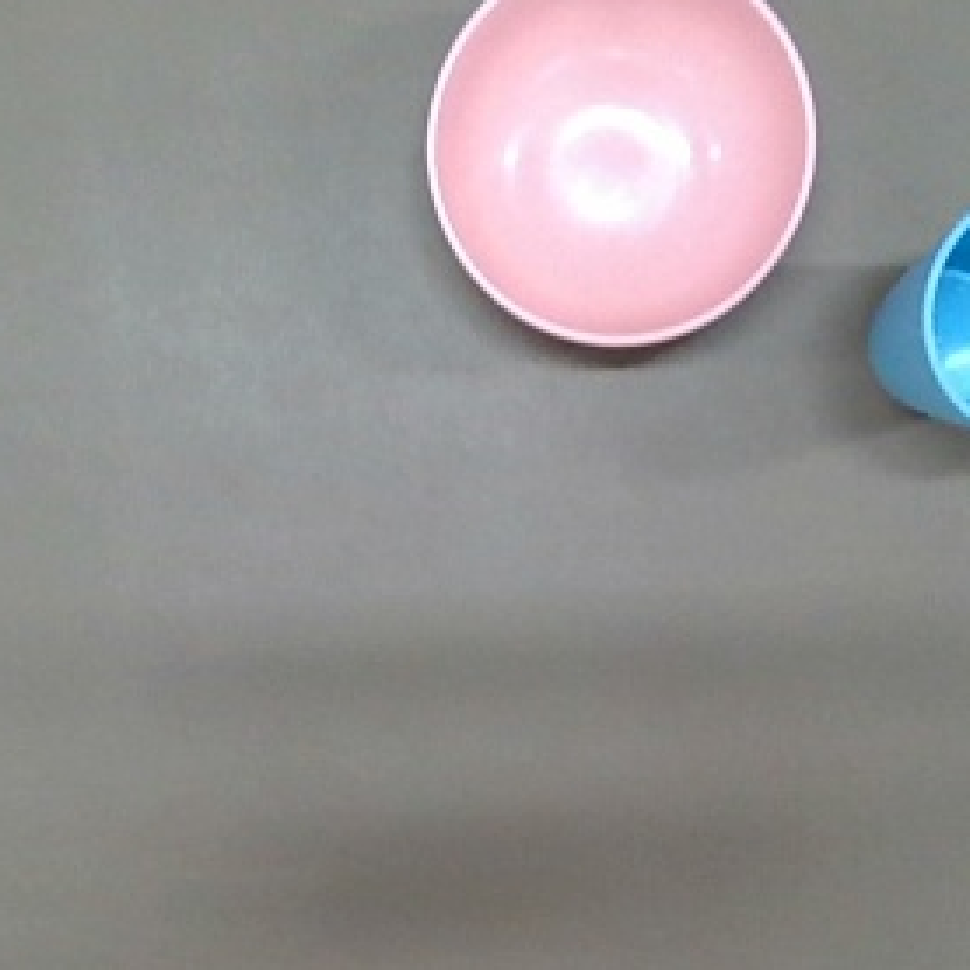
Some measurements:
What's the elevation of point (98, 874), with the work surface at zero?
Approximately 0.0 centimetres
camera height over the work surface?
Approximately 54.5 centimetres
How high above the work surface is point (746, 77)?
Approximately 4.1 centimetres
